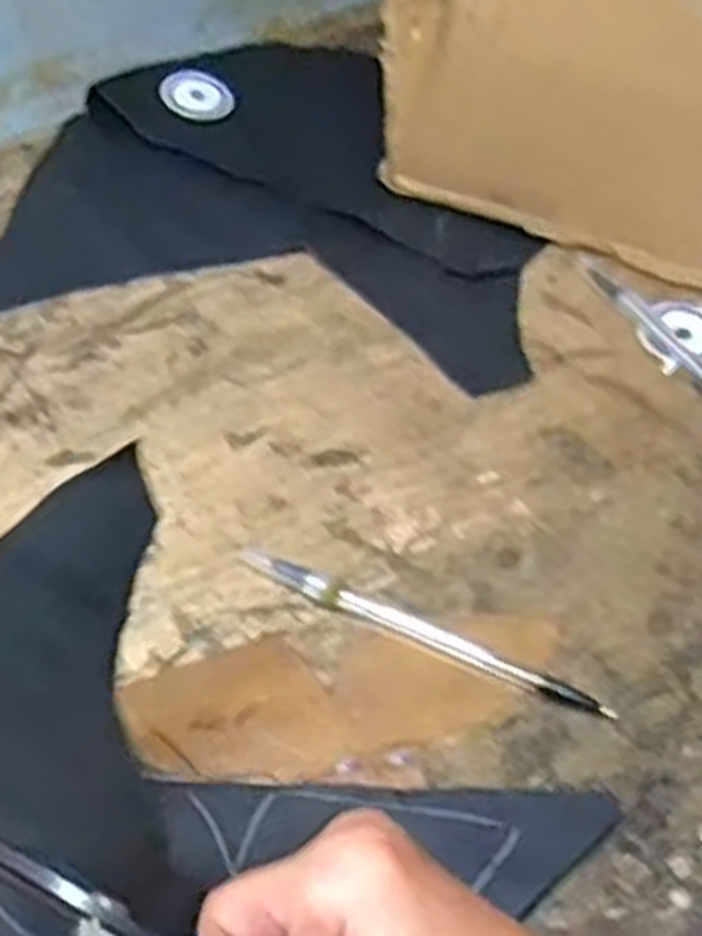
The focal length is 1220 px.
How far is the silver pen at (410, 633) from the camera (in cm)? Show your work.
Edge pixels: (243, 556), (618, 719)
Real size across the line of sight ≈ 16.1 cm
Size in pixels = √((618 - 243)² + (719 - 556)²) = 409 px
Depth = focal length × real size / size in pixels = 1220 × 16.1 / 409 = 48.0 cm
